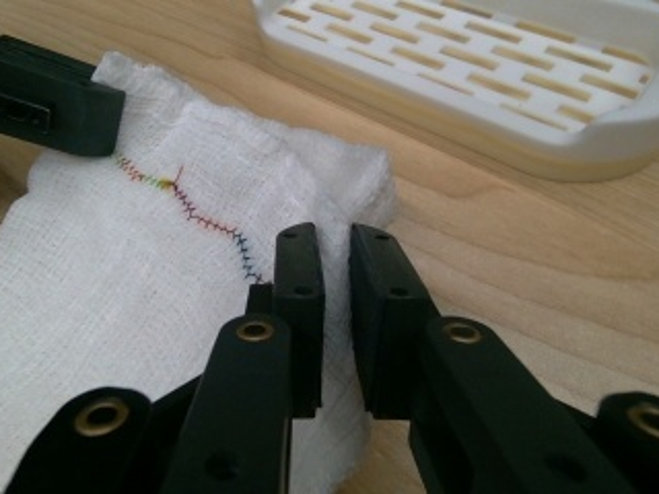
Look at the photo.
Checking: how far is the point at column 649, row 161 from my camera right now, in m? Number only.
0.147
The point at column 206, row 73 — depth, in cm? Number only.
19.5
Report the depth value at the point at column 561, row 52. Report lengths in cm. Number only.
16.4
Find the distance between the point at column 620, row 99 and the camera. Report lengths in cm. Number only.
14.9
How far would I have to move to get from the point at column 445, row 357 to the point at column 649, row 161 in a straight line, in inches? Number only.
4.9
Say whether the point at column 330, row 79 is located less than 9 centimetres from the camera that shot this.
nope
